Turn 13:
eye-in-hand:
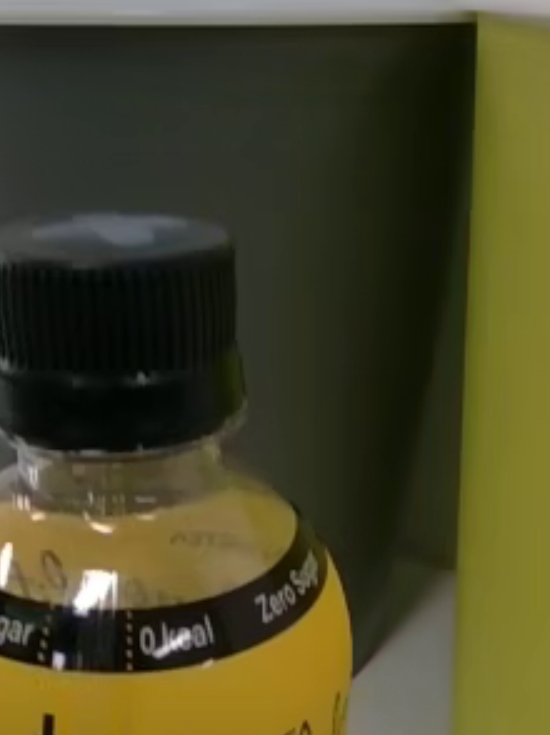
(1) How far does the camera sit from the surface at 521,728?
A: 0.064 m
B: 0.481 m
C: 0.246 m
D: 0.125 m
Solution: C
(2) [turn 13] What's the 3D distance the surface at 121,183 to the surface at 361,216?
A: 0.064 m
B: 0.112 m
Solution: A
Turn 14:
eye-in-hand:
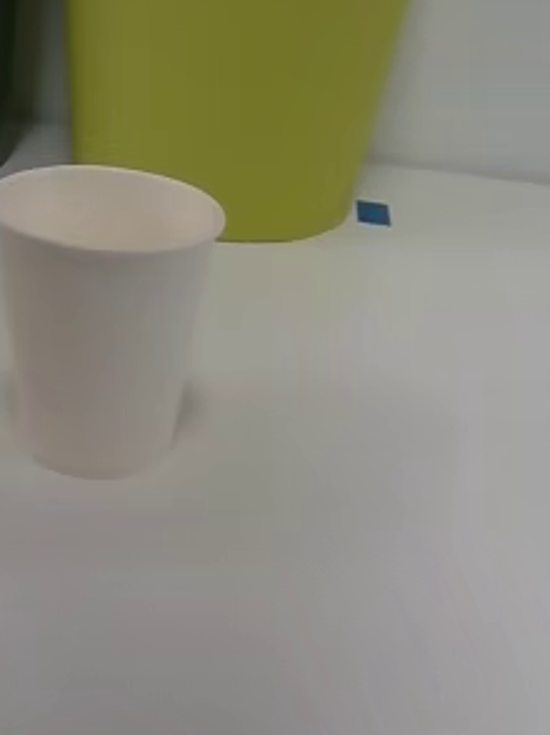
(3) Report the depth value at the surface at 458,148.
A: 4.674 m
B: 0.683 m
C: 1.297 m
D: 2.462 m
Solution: B
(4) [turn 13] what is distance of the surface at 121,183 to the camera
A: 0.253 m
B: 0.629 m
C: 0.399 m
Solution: A
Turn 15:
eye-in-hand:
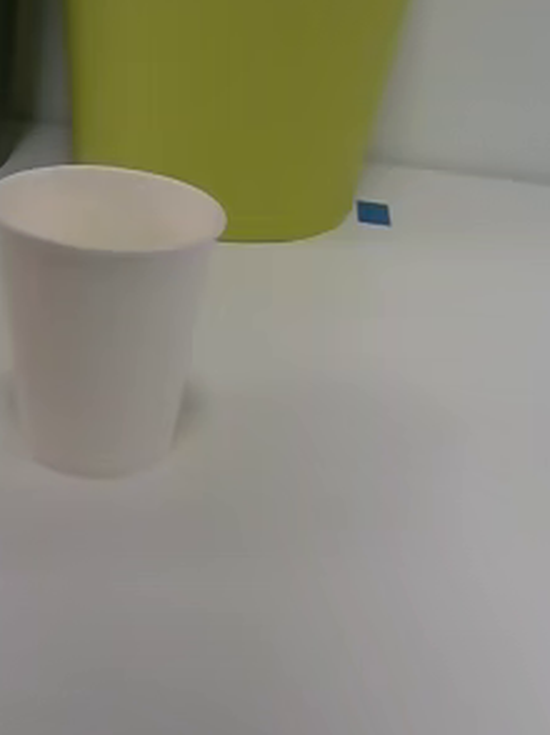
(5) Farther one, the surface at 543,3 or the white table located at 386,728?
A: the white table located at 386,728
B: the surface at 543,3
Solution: B
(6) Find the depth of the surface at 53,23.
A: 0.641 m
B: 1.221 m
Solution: A
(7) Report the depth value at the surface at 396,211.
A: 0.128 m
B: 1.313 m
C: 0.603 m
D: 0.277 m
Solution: C
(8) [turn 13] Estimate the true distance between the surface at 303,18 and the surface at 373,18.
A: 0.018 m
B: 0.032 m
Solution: A
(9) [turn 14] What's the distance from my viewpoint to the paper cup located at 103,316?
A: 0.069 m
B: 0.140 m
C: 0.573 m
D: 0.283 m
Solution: D
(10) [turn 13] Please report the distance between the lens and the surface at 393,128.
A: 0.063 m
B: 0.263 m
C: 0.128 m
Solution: B
